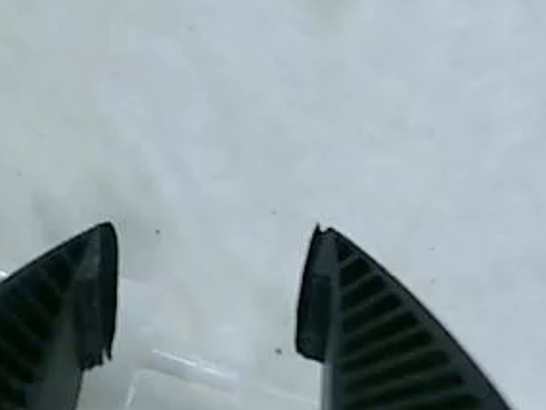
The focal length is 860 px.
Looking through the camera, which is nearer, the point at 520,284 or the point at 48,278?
the point at 48,278

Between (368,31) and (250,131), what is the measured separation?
0.034 meters

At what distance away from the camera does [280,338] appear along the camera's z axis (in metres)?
0.178

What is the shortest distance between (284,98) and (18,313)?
0.296 ft

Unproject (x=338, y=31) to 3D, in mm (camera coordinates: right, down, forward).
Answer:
(14, -38, 188)

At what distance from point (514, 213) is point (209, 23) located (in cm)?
7.5

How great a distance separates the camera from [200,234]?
18.0 centimetres

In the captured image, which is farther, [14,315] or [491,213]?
[491,213]

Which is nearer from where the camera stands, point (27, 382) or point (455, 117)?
point (27, 382)

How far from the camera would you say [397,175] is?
0.607 feet

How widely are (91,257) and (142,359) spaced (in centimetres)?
5.2

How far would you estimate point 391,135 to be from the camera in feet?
0.610

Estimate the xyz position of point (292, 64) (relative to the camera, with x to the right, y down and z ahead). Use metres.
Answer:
(0.004, -0.030, 0.186)

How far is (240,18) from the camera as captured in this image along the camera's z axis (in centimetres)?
18.6

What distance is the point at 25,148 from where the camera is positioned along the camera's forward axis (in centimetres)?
17.9

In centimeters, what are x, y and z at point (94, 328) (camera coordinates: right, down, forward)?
(-2.7, 1.9, 12.9)

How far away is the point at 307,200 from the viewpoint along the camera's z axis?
183 millimetres

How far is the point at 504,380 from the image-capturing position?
0.597ft

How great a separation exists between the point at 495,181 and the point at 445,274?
2.2cm

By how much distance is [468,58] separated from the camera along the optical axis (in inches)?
7.47
